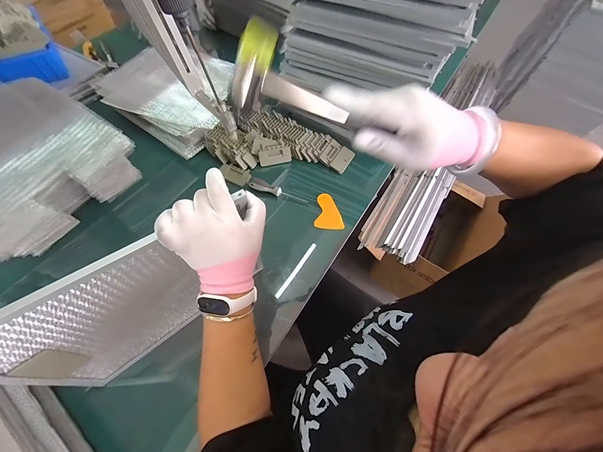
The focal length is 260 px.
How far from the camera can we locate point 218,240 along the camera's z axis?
283 millimetres

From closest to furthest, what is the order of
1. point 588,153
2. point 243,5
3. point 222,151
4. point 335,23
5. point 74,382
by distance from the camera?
1. point 588,153
2. point 74,382
3. point 335,23
4. point 222,151
5. point 243,5

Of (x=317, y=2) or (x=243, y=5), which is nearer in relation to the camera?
(x=317, y=2)

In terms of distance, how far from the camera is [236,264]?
312 millimetres

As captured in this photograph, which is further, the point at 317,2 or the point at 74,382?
the point at 317,2

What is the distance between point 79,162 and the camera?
0.438 m

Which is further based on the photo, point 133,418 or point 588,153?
point 133,418

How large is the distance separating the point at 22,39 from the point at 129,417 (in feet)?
3.195

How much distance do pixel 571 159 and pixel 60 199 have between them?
890 millimetres

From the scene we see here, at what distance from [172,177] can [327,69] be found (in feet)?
1.672

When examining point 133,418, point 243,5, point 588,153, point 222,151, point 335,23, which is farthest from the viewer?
point 243,5

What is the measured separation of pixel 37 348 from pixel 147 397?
28.9 cm

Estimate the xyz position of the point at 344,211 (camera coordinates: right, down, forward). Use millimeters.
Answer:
(171, -57, 1012)

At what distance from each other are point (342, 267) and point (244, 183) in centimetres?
76.8

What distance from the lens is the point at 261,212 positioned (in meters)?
0.331

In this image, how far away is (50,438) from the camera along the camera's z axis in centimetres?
36.2

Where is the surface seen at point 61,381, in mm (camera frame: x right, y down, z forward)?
(-338, 218, 362)

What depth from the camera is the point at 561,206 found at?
29.1 cm

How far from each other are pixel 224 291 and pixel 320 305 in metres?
0.467

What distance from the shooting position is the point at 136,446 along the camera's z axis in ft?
1.474

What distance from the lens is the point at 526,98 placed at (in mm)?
1129

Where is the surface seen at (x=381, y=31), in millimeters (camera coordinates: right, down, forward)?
(157, -383, 507)

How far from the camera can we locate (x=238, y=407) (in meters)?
0.311
